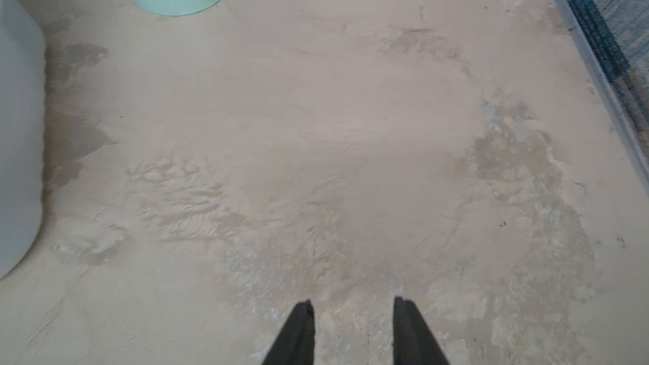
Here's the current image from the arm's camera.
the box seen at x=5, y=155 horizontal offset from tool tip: 0.22 m left
